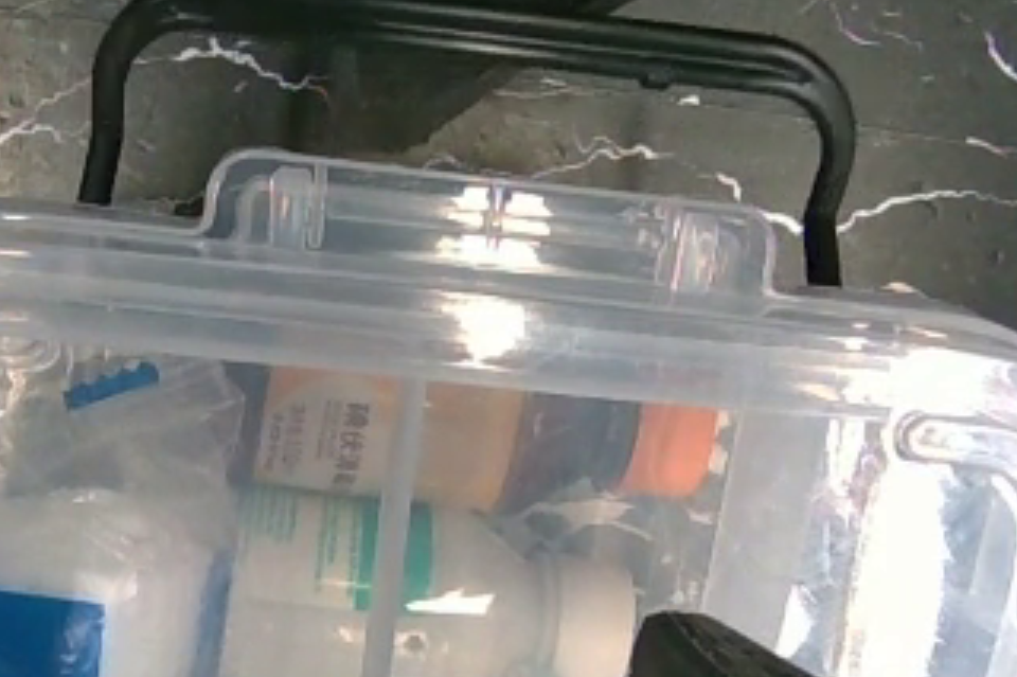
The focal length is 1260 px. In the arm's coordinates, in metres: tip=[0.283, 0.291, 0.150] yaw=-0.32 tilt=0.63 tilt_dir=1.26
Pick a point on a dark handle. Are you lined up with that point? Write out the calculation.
Dark handle: pixel (506, 30)
Spot straight below the gripper: (263, 613)
Gap right in the picture: about 0.034 m
Gap up in the picture: about 0.073 m
Picture right, in the arm's axes = (cos(yaw), sin(yaw)) = (cos(-0.32), sin(-0.32)) = (0.949, -0.315)
Picture up, in the arm's axes = (-sin(yaw), cos(yaw)) = (0.315, 0.949)
Move = gap right * picture right + gap up * picture up = 0.034 * (0.949, -0.315) + 0.073 * (0.315, 0.949) = (0.055, 0.059) m
Goal = tip + move = (0.283, 0.291) + (0.055, 0.059) = (0.338, 0.350) m
Distance to move = sqrt(0.055^2 + 0.059^2) = 0.081 m
Lined up (within 0.02 m)? 0.081 >= 0.02, so no
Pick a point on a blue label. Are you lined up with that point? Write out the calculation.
Blue label: pixel (27, 649)
Spot straight below the gripper: (263, 613)
Gap right in the picture: about -0.028 m
Gap up in the picture: about -0.003 m
Picture right, in the arm's axes = (cos(yaw), sin(yaw)) = (cos(-0.32), sin(-0.32)) = (0.949, -0.315)
Picture up, in the arm's axes = (-sin(yaw), cos(yaw)) = (0.315, 0.949)
Move = gap right * picture right + gap up * picture up = -0.028 * (0.949, -0.315) + (-0.003) * (0.315, 0.949) = (-0.028, 0.006) m
Goal = tip + move = (0.283, 0.291) + (-0.028, 0.006) = (0.255, 0.297) m
Distance to move = sqrt((-0.028)^2 + 0.006^2) = 0.029 m
Lined up (within 0.02 m)? 0.029 >= 0.02, so no
